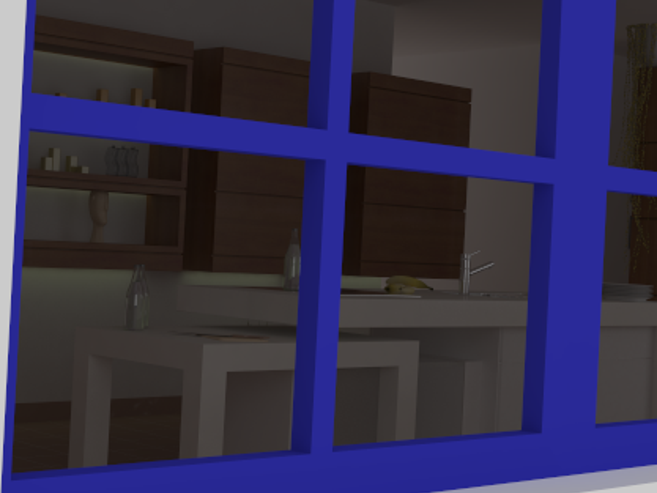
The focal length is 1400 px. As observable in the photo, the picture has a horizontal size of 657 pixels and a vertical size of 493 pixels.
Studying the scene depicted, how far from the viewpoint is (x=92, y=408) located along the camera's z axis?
492 cm

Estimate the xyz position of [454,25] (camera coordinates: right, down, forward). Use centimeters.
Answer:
(85, -149, 945)

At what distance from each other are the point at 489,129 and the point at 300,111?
9.72ft

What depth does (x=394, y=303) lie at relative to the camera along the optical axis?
497 cm

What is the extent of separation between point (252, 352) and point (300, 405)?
312cm

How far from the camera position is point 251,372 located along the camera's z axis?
500 cm

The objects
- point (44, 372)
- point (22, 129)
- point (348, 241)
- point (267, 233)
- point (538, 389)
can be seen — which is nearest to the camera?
point (22, 129)

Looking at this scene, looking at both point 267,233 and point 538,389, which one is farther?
point 267,233

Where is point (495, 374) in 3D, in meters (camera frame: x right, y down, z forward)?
(0.65, 0.50, 5.47)

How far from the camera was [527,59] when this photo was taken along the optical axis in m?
10.2

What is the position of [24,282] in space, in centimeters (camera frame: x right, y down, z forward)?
(-154, 18, 705)

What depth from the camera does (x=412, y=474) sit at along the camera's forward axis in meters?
1.56

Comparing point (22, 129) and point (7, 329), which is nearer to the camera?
point (7, 329)

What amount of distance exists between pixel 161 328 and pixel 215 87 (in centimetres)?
262

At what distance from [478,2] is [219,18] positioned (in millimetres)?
1673

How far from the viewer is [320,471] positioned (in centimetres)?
146

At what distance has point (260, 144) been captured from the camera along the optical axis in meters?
1.39

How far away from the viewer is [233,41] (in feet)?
26.0

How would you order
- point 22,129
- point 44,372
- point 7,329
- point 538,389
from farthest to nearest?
1. point 44,372
2. point 538,389
3. point 22,129
4. point 7,329

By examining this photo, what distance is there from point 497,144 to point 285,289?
5438mm

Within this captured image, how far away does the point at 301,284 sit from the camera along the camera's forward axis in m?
1.47

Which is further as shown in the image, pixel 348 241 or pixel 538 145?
pixel 348 241

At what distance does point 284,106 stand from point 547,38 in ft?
19.7
